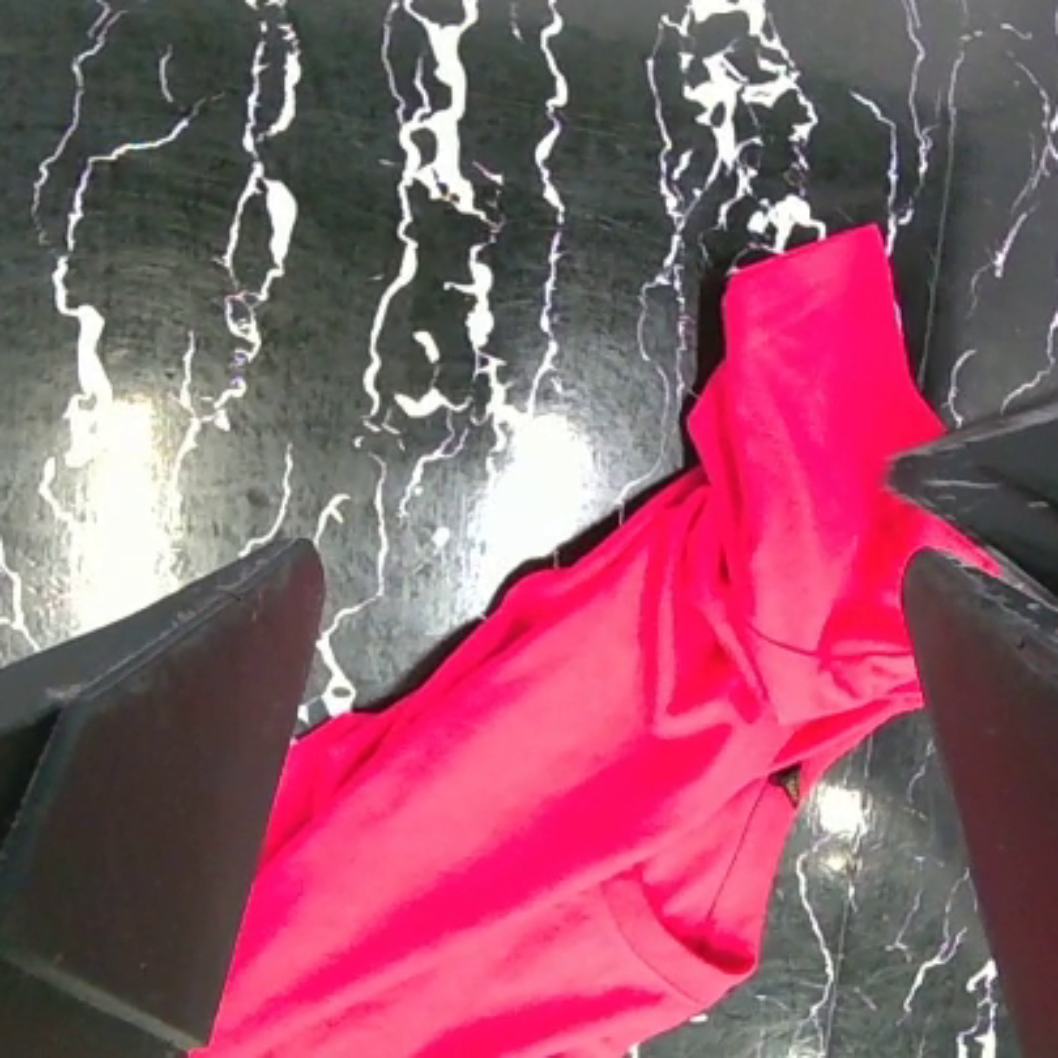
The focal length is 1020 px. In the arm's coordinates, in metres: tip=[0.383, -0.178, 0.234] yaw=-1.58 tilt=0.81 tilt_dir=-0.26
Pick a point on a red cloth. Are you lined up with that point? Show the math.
Red cloth: at (521, 863)
Spot straight below the gripper: (460, 441)
Error right in the picture: about 0.017 m
Error up in the picture: about -0.141 m
Picture right, in the arm's axes = (cos(yaw), sin(yaw)) = (cos(-1.58), sin(-1.58)) = (-0.009, -1.000)
Picture up, in the arm's axes = (-sin(yaw), cos(yaw)) = (1.000, -0.009)
Move = error right * picture right + error up * picture up = 0.017 * (-0.009, -1.000) + (-0.141) * (1.000, -0.009) = (-0.141, -0.016) m
Target = tip + move = (0.383, -0.178) + (-0.141, -0.016) = (0.242, -0.194) m
Length of the move = sqrt((-0.141)^2 + (-0.016)^2) = 0.142 m
Lined up (within 0.02 m)? 0.142 >= 0.02, so no
